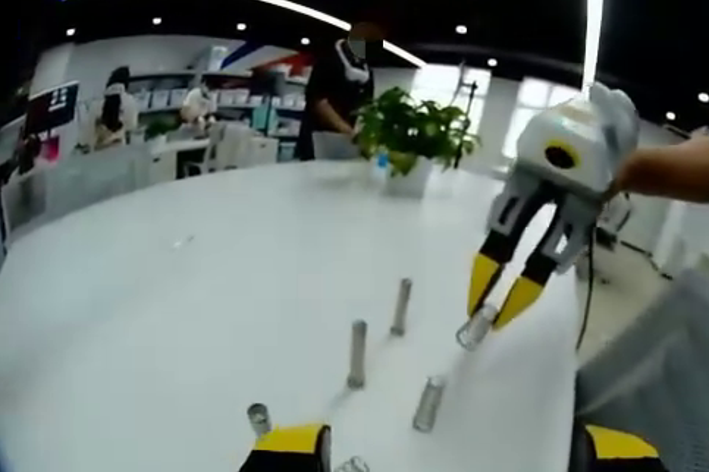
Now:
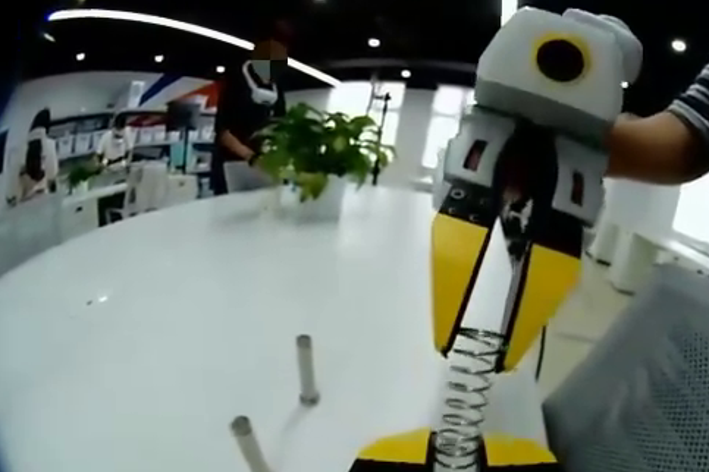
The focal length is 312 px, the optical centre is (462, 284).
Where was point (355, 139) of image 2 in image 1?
[446, 127]
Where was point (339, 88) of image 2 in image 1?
[425, 70]
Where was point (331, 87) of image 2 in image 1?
[416, 68]
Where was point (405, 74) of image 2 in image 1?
[492, 62]
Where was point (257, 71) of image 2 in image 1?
[352, 50]
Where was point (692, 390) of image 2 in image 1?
[691, 371]
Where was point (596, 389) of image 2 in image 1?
[621, 363]
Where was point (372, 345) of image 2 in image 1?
[449, 303]
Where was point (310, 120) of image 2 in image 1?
[404, 105]
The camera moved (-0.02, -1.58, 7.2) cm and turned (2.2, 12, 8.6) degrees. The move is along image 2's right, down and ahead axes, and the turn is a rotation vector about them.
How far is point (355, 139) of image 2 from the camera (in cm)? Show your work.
Same point in image 1: (446, 127)
Lens distortion: too large to triangulate
Depth ~ 71.5 cm
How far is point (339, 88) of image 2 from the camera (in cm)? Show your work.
Same point in image 1: (425, 70)
Lens distortion: too large to triangulate
Depth ~ 412.3 cm
